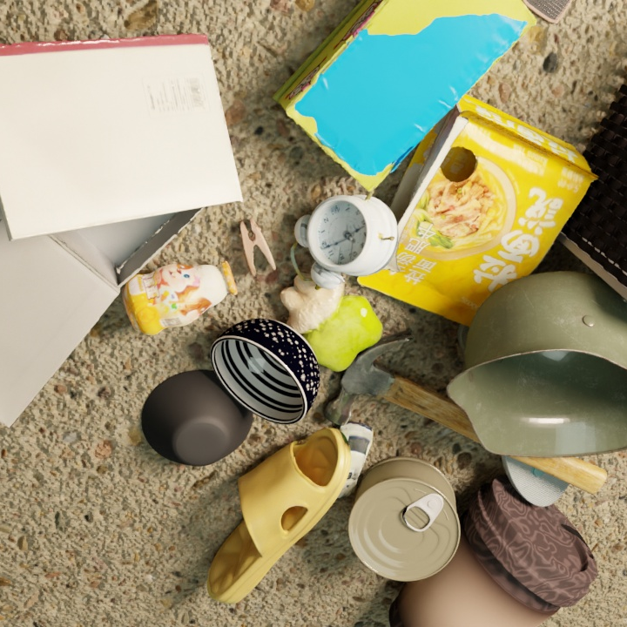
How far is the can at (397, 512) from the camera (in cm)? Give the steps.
Edges: (404, 457), (404, 582)
True size: about 14.8 cm
Size in pixels = 582 - 457 = 125 px
Focal length: about 800 px
Depth = focal length * true size / size in pixels = 800 * 14.8 / 125 = 94.7 cm
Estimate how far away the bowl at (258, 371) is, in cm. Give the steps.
Edges: (213, 370), (319, 370)
True size: about 11.1 cm
Size in pixels = 319 - 213 = 106 px
Depth = focal length * true size / size in pixels = 800 * 11.1 / 106 = 83.8 cm
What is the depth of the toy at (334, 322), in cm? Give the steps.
Edges: (297, 274), (358, 354)
True size: about 10.8 cm
Size in pixels = sqrt((358 - 297)^2 + (354 - 274)^2) = 101 px
Depth = focal length * true size / size in pixels = 800 * 10.8 / 101 = 85.5 cm
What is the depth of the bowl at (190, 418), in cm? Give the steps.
Edges: (159, 384), (227, 456)
True size: about 10.8 cm
Size in pixels = sqrt((227 - 159)^2 + (456 - 384)^2) = 99 px
Depth = focal length * true size / size in pixels = 800 * 10.8 / 99 = 87.3 cm
